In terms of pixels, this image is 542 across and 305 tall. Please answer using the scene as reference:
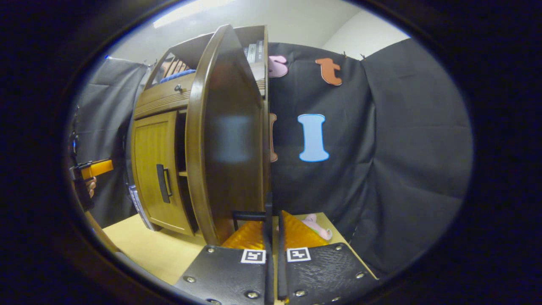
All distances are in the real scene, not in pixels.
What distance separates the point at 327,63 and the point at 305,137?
683mm

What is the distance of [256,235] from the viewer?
0.300ft

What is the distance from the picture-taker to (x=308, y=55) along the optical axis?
0.704 m

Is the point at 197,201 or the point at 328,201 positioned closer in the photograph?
the point at 197,201

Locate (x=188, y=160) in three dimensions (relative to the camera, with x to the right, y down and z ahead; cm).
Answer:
(-6.6, 0.4, 9.4)

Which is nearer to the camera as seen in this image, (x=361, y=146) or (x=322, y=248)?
(x=322, y=248)

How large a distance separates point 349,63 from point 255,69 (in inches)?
38.52

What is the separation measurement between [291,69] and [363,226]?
1.397 m

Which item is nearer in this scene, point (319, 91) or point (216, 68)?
point (216, 68)

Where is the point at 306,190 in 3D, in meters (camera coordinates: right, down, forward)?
(0.209, 0.237, 0.768)

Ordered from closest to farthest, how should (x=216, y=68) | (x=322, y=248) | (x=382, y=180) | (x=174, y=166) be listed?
1. (x=322, y=248)
2. (x=216, y=68)
3. (x=174, y=166)
4. (x=382, y=180)

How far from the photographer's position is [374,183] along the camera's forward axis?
2.425 feet

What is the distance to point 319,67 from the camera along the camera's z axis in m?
0.716

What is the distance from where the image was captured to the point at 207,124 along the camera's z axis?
0.320ft

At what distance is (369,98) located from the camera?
0.729m

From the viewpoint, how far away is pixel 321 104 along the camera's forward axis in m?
0.733

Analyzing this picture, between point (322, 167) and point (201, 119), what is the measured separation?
76.1 cm

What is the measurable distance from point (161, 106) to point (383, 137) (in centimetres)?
116.2

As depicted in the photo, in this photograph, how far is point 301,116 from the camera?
72.8cm

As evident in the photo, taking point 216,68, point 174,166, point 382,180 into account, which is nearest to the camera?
point 216,68

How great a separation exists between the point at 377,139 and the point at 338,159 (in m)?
0.357

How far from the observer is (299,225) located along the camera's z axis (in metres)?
0.104

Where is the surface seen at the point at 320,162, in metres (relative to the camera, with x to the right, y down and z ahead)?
(0.284, 0.047, 0.752)
